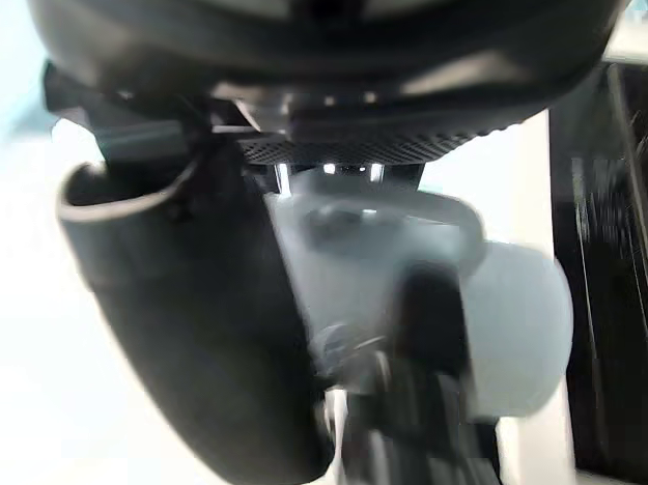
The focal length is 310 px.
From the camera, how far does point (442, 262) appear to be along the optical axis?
9.1 centimetres

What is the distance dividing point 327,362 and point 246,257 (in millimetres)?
41

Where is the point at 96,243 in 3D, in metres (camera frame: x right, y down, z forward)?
(-0.035, 0.000, 0.049)

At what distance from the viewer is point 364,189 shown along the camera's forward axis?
0.09m

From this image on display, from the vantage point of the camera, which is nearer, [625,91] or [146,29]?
[146,29]

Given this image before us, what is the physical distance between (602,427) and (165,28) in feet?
1.21

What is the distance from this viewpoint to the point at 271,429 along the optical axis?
66 mm

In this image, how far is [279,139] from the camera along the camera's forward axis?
65 millimetres

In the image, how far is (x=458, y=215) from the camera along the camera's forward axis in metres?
0.09

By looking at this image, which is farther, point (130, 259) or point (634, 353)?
point (634, 353)

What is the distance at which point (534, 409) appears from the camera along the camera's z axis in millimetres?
97

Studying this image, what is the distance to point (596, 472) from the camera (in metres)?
0.23

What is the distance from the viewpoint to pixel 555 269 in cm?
10.2

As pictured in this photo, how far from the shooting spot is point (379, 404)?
2.51 inches

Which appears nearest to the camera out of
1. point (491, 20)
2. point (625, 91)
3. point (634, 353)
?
point (491, 20)

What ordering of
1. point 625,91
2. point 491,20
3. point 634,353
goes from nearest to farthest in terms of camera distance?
1. point 491,20
2. point 634,353
3. point 625,91

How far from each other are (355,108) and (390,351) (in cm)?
5.0

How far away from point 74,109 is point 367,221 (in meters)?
0.07

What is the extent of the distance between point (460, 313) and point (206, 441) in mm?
63

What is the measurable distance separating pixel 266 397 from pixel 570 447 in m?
0.30

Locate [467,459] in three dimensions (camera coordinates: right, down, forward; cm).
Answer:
(3.0, 4.5, 6.4)

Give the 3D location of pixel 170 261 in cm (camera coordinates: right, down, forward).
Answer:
(-2.5, 0.3, 5.1)
